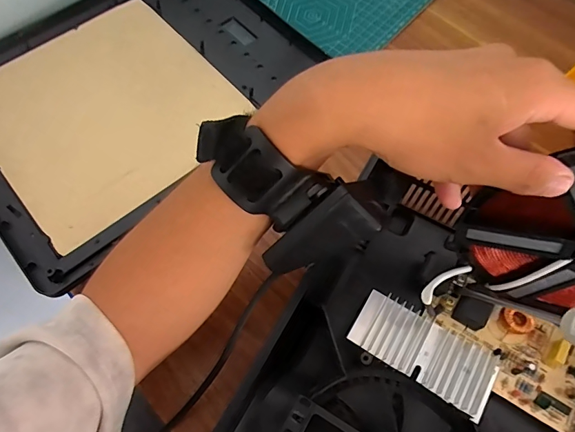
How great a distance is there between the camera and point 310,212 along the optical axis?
0.689ft

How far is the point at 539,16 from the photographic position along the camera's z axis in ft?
1.530

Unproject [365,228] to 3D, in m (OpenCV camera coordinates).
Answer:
(0.037, 0.007, 0.200)

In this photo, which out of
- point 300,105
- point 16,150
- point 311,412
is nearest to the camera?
point 300,105

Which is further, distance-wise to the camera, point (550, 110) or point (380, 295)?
point (380, 295)

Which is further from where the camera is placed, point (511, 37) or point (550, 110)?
point (511, 37)

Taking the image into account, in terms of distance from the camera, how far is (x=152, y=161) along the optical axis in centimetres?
36.2

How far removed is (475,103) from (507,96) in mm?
14

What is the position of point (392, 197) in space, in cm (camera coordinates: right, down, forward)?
(8.8, -1.4, 35.6)

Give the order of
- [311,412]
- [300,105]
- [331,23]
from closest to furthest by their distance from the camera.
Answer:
[300,105]
[311,412]
[331,23]

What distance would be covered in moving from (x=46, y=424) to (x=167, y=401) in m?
0.125

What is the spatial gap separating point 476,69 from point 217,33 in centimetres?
31.8

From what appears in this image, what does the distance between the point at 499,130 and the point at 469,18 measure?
33.2 centimetres

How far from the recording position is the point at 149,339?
9.48 inches

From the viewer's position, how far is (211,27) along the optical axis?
0.430m

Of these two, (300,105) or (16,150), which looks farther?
(16,150)

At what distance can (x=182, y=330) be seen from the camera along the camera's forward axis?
0.252m

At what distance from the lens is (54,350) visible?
8.29 inches

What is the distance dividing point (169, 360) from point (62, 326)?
107 mm

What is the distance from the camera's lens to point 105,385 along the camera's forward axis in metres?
0.213

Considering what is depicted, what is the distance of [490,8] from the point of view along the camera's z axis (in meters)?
0.468

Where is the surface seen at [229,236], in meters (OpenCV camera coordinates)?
(-0.034, 0.012, 0.221)

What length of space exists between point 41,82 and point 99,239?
19.1cm
